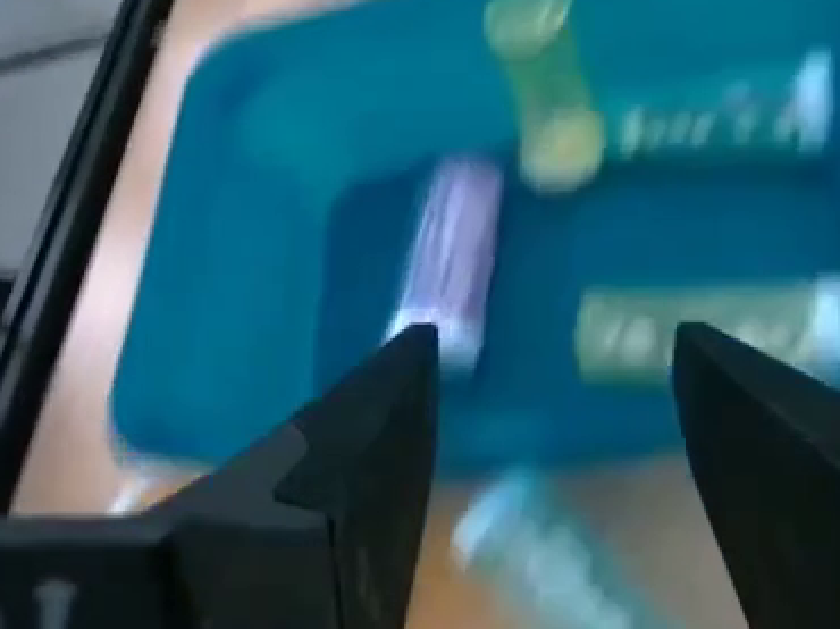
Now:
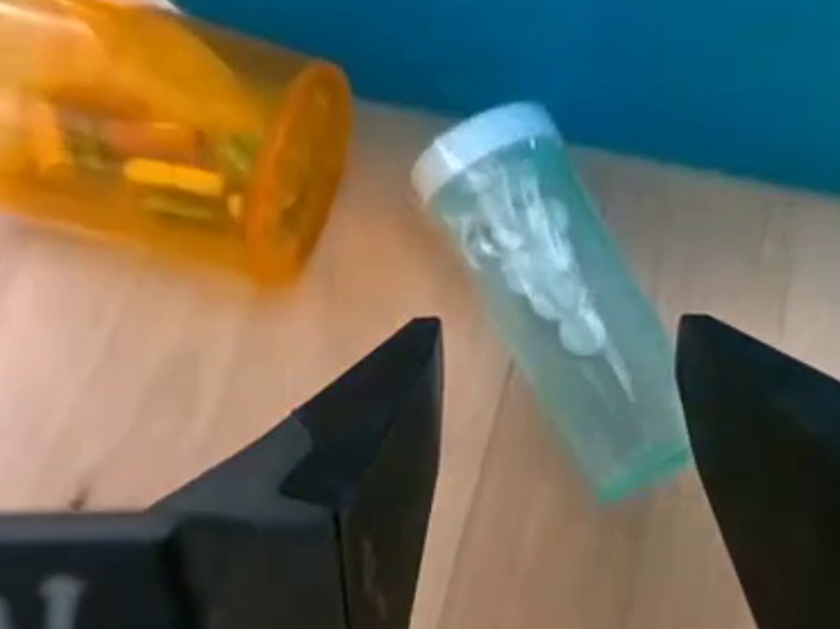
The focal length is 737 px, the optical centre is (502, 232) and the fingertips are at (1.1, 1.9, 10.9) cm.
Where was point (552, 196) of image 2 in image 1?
[554, 524]
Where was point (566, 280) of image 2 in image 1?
[582, 593]
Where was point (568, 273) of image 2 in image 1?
[582, 585]
